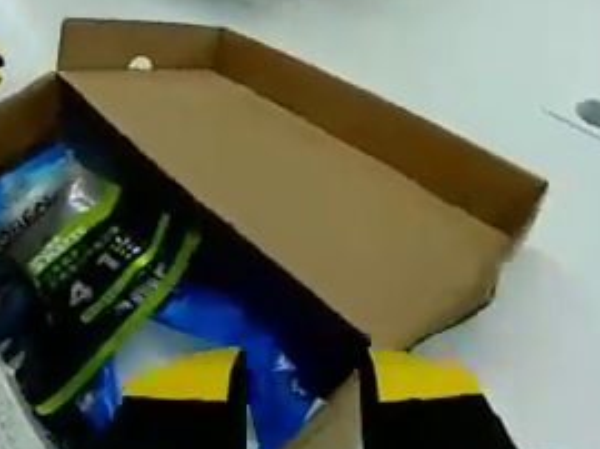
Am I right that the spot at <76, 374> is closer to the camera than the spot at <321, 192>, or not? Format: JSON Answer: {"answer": true}
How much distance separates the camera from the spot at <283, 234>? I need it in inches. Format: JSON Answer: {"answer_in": 8}
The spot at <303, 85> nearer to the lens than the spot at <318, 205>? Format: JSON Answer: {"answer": false}
